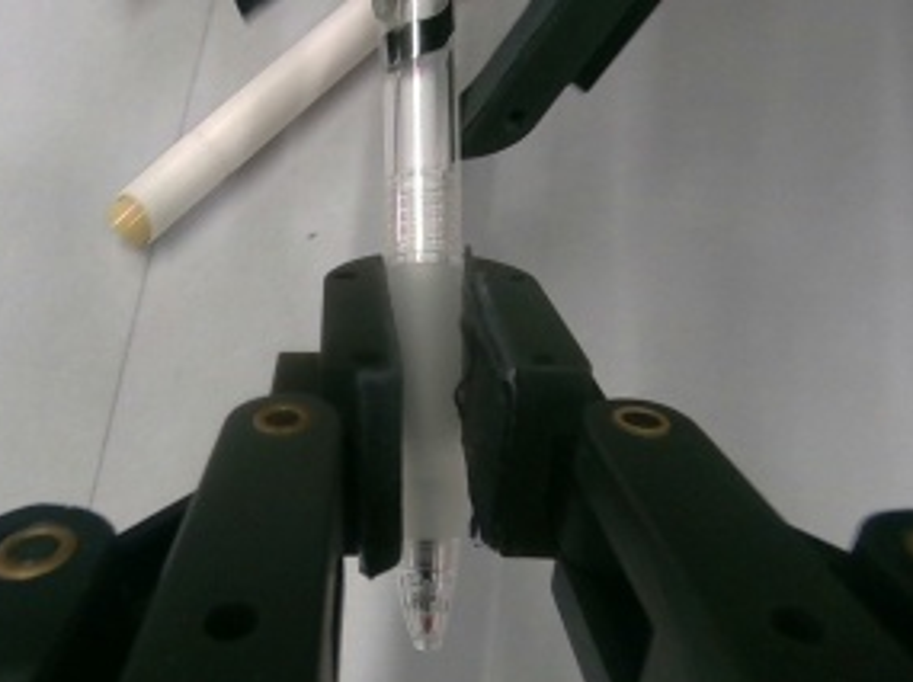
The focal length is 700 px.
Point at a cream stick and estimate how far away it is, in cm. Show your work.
Position in the image: (241, 123)
Edge pixels: (228, 100), (264, 142)
Size in pixels = √((264 - 228)² + (142 - 100)²) = 55 px
Real size ≈ 1.2 cm
Distance = focal length × real size / size in pixels = 700 × 1.2 / 55 = 15.3 cm
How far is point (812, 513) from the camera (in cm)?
15.4
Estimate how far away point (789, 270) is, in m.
0.165
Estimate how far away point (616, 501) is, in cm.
6.4
